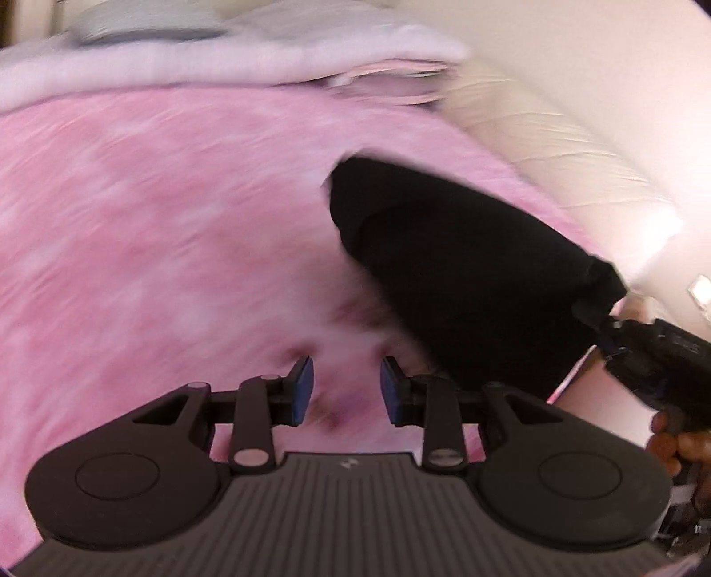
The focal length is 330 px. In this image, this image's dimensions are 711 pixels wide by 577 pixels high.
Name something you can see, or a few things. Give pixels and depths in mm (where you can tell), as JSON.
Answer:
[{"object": "pale pink folded fabric", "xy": [222, 58], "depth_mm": 556}, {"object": "fluffy pink blanket", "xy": [156, 222]}, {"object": "black garment", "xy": [453, 275]}]

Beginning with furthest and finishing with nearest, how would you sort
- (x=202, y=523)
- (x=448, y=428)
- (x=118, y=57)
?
(x=118, y=57), (x=448, y=428), (x=202, y=523)

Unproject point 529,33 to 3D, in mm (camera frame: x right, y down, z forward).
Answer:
(587, -820, 712)

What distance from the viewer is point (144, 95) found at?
19.90 inches

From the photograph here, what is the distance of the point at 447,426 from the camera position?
0.073 metres

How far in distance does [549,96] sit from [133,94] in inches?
45.23

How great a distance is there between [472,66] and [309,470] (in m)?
1.033

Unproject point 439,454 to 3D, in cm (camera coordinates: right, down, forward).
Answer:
(1.9, 3.6, 6.3)

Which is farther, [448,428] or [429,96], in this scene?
[429,96]

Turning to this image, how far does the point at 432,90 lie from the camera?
827 mm

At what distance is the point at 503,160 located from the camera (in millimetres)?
779

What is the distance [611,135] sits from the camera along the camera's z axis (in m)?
0.698

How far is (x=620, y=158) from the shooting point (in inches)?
24.95

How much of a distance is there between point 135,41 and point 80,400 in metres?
0.731

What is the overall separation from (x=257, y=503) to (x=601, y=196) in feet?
3.134

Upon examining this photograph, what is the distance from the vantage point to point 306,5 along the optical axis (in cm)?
66.5

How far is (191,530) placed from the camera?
0.125 feet

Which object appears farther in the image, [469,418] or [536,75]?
[536,75]
